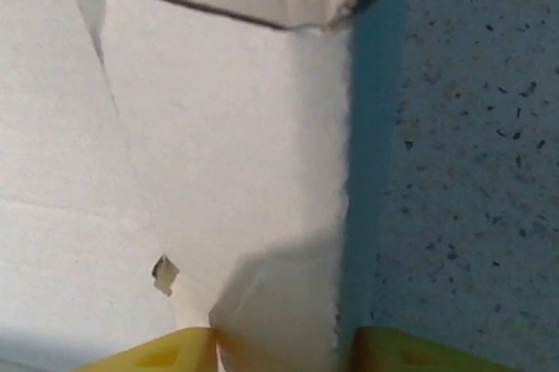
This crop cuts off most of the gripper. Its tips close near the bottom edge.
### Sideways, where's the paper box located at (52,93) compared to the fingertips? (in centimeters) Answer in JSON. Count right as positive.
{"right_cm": -3.4}

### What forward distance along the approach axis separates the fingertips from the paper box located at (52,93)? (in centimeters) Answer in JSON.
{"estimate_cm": 1.1}

